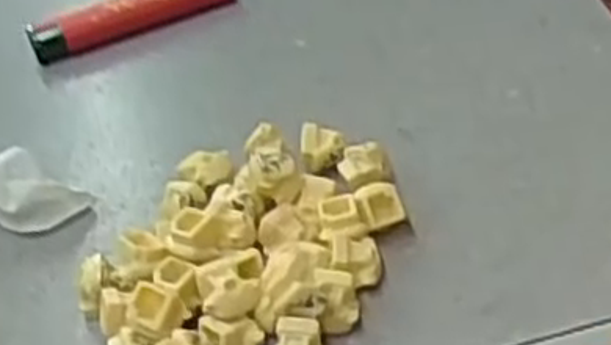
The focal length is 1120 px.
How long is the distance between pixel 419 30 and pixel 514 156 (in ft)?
0.238

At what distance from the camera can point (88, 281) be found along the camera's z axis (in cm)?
31.2

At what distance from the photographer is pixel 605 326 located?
0.292 m

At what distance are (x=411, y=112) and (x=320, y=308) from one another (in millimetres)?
102

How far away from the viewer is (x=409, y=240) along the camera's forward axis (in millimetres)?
324

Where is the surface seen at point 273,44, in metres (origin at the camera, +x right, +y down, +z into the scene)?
(-0.012, -0.046, 0.403)

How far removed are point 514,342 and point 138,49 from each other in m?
0.190

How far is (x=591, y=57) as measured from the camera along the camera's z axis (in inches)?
14.97

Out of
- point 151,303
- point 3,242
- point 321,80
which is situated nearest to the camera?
point 151,303

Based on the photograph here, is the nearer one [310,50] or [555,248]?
[555,248]

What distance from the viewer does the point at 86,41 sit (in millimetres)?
415

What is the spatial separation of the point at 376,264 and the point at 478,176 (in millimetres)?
54

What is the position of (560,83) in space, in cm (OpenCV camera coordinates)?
(8.6, -3.0, 37.6)

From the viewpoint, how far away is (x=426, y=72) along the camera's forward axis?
0.382m

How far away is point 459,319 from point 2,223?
0.144 m

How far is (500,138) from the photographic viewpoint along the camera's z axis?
35.5 cm

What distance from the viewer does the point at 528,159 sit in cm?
34.4

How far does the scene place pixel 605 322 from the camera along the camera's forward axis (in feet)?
0.961

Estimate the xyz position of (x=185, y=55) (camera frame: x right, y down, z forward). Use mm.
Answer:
(-43, -42, 406)

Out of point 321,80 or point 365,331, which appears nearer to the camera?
point 365,331

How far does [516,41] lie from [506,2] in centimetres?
1.7

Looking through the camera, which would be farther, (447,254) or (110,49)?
(110,49)

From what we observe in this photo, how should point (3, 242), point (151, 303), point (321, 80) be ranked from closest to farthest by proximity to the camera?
point (151, 303) → point (3, 242) → point (321, 80)
